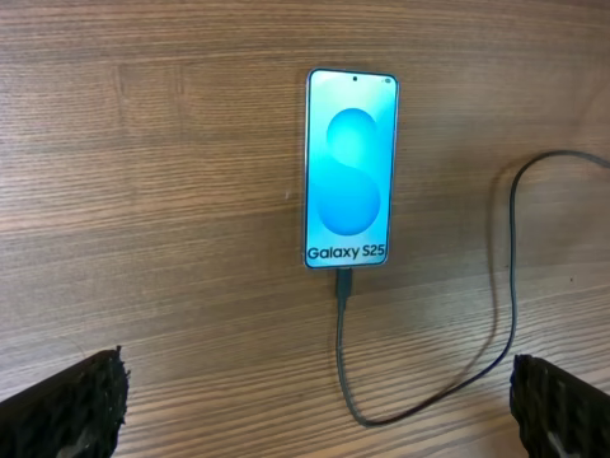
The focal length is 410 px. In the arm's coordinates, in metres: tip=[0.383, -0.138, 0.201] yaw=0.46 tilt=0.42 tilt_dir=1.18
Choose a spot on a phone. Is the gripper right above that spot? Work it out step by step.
Phone: pixel (352, 112)
Going straight down, the gripper lands at: (230, 222)
Error right in the image ≈ 0.088 m
Error up in the image ≈ 0.079 m
Image right, in the arm's axes = (cos(yaw), sin(yaw)) = (cos(0.46), sin(0.46)) = (0.896, 0.444)
Image up, in the arm's axes = (-sin(yaw), cos(yaw)) = (-0.444, 0.896)
Move = error right × image right + error up × image up = 0.088 × (0.896, 0.444) + 0.079 × (-0.444, 0.896) = (0.044, 0.110) m
New position = tip + move = (0.383, -0.138) + (0.044, 0.110) = (0.427, -0.028) m
Length of the move = √(0.044² + 0.110²) = 0.118 m
Lined up (within 0.02 m)? 0.118 ≥ 0.02, so no
